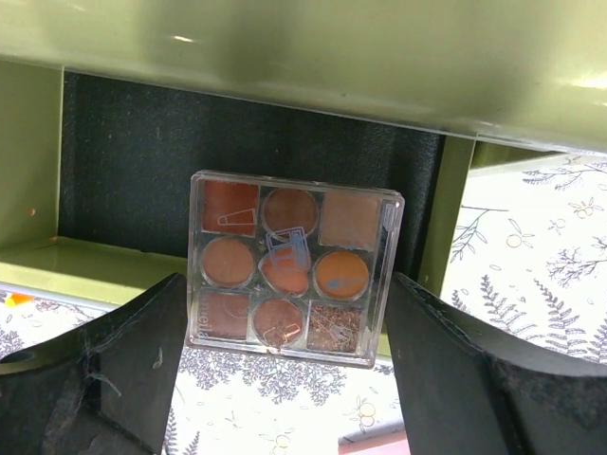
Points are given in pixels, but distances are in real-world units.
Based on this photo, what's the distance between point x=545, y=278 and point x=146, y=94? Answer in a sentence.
Taking depth into account, point x=545, y=278 and point x=146, y=94 are 0.260 m apart.

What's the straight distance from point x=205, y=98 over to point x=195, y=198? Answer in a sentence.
The vector from point x=205, y=98 to point x=195, y=198 has a length of 0.116 m.

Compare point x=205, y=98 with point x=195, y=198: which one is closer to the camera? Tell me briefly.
Depth-wise, of point x=205, y=98 and point x=195, y=198, the nearer is point x=195, y=198.

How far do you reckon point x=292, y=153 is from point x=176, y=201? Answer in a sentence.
Measured point to point, point x=292, y=153 and point x=176, y=201 are 0.076 m apart.

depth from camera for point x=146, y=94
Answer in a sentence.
In this image, the depth of point x=146, y=94 is roughly 0.237 m.

